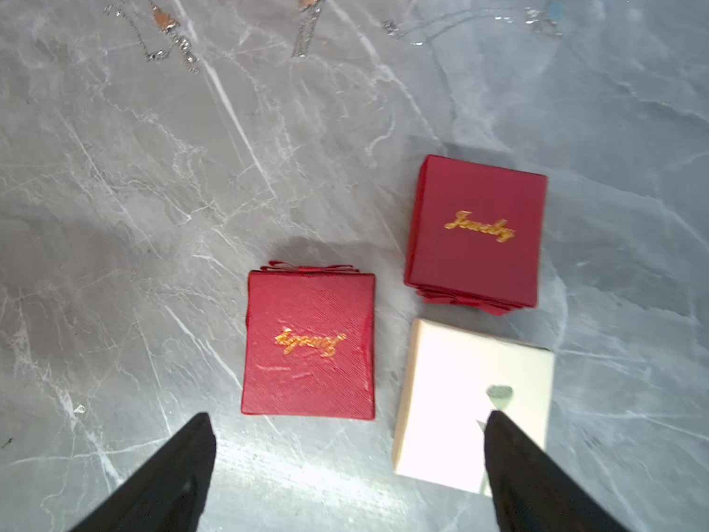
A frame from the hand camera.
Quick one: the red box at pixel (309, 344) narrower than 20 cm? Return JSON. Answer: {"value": true}
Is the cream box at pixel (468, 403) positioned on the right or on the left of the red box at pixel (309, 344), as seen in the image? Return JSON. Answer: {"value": "right"}
